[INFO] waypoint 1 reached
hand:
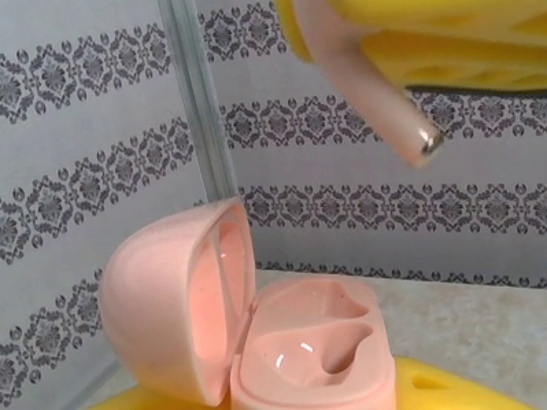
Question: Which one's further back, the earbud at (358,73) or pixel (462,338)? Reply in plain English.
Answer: The more distant is pixel (462,338).

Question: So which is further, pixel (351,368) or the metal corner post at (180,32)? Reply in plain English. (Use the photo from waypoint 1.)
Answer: The more distant is the metal corner post at (180,32).

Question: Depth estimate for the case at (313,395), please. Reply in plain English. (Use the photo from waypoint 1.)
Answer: 5.9 centimeters from the camera.

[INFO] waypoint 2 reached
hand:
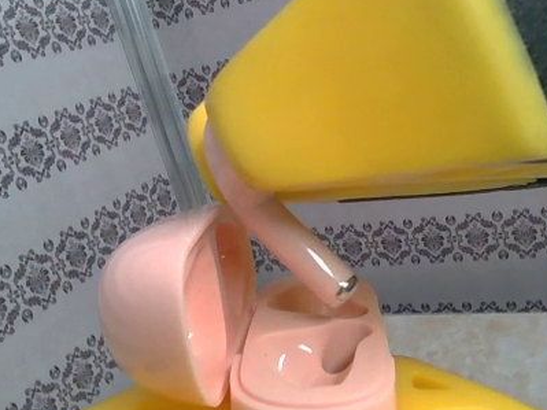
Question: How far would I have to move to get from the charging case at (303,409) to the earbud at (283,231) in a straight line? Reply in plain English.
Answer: That's roughly 2.5 centimeters.

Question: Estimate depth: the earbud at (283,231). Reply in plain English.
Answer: I'd say 7.5 centimeters.

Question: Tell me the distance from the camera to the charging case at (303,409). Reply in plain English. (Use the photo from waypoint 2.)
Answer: That's 5.8 centimeters.

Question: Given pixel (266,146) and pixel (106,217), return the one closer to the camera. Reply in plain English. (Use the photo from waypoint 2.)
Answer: Pixel (266,146) is closer.

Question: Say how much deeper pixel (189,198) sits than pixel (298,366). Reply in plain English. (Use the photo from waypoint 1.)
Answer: Approximately 75.8 centimeters.

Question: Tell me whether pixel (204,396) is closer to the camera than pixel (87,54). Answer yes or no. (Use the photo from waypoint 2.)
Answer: Yes.

